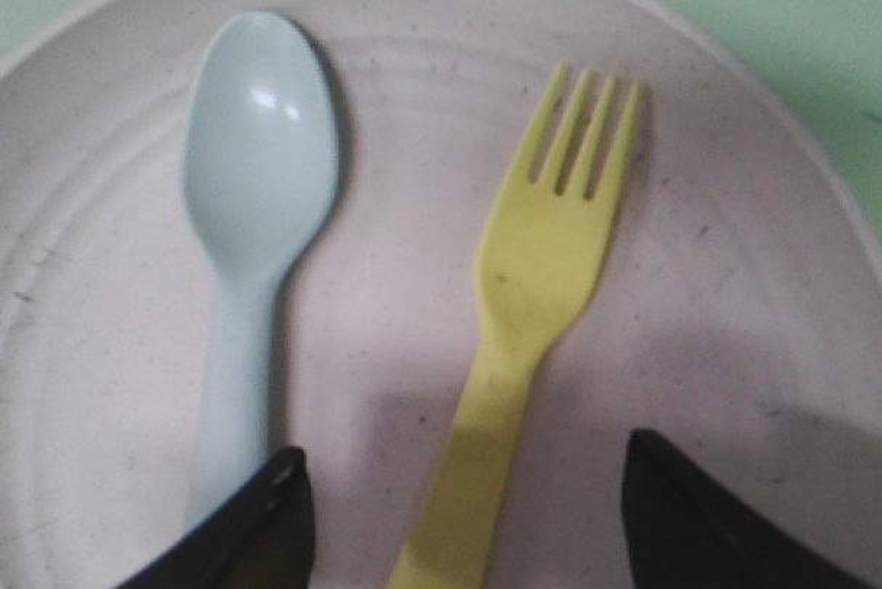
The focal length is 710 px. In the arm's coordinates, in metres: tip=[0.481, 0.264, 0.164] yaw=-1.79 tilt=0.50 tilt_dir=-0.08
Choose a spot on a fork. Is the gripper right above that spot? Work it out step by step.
Fork: pixel (549, 220)
Spot straight below the gripper: (486, 478)
Error right in the image ~ 0.014 m
Error up in the image ~ 0.050 m
Image right, in the arm's axes = (cos(yaw), sin(yaw)) = (cos(-1.79), sin(-1.79)) = (-0.217, -0.976)
Image up, in the arm's axes = (-sin(yaw), cos(yaw)) = (0.976, -0.217)
Move = error right * image right + error up * image up = 0.014 * (-0.217, -0.976) + 0.050 * (0.976, -0.217) = (0.046, -0.025) m
Goal = tip + move = (0.481, 0.264) + (0.046, -0.025) = (0.527, 0.239) m
Length of the move = sqrt(0.046**2 + (-0.025)**2) = 0.052 m
Lined up (within 0.02 m)? 0.052 >= 0.02, so no
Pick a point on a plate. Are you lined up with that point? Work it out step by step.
Plate: pixel (744, 332)
Spot straight below the gripper: (486, 478)
Error right in the image ~ 0.054 m
Error up in the image ~ 0.027 m
Image right, in the arm's axes = (cos(yaw), sin(yaw)) = (cos(-1.79), sin(-1.79)) = (-0.217, -0.976)
Image up, in the arm's axes = (-sin(yaw), cos(yaw)) = (0.976, -0.217)
Move = error right * image right + error up * image up = 0.054 * (-0.217, -0.976) + 0.027 * (0.976, -0.217) = (0.015, -0.059) m
Goal = tip + move = (0.481, 0.264) + (0.015, -0.059) = (0.496, 0.205) m
Length of the move = sqrt(0.015**2 + (-0.059)**2) = 0.061 m
Lined up (within 0.02 m)? 0.061 >= 0.02, so no
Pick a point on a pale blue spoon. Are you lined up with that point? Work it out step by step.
Pale blue spoon: pixel (259, 175)
Spot straight below the gripper: (486, 478)
Error right in the image ~ -0.045 m
Error up in the image ~ 0.062 m
Image right, in the arm's axes = (cos(yaw), sin(yaw)) = (cos(-1.79), sin(-1.79)) = (-0.217, -0.976)
Image up, in the arm's axes = (-sin(yaw), cos(yaw)) = (0.976, -0.217)
Move = error right * image right + error up * image up = -0.045 * (-0.217, -0.976) + 0.062 * (0.976, -0.217) = (0.070, 0.030) m
Goal = tip + move = (0.481, 0.264) + (0.070, 0.030) = (0.551, 0.294) m
Length of the move = sqrt(0.070**2 + 0.030**2) = 0.076 m
Lined up (within 0.02 m)? 0.076 >= 0.02, so no
